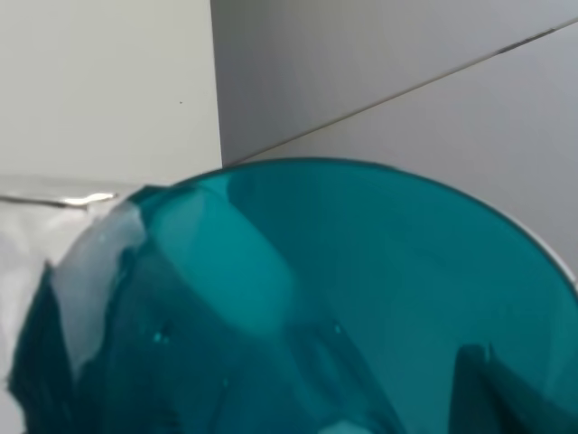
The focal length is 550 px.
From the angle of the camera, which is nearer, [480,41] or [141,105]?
[141,105]

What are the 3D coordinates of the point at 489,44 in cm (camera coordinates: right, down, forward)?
(16.2, -14.1, 45.4)

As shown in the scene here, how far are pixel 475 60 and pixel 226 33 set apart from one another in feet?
0.833

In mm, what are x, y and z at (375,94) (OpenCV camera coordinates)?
(74, -109, 486)

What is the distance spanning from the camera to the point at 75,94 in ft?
0.875

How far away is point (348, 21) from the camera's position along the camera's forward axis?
1.686 ft

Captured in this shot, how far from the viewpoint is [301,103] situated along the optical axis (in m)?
0.513

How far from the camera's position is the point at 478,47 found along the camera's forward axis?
1.500 ft

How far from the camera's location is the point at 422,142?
46.1cm

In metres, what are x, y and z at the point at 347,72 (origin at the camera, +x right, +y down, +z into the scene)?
(0.051, -0.132, 0.501)

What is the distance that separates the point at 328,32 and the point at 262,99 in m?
0.088

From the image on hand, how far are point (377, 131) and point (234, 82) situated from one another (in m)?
0.163

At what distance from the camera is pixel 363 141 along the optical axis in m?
0.482

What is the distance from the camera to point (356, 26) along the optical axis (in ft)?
1.669

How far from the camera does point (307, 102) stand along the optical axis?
0.511 metres

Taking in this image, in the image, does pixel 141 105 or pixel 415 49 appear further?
pixel 415 49

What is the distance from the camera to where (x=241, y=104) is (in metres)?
0.542

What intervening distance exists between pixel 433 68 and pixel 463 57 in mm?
25

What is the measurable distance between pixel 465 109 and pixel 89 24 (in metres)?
0.296

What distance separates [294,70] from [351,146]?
0.101 m

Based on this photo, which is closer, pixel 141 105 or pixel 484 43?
pixel 141 105
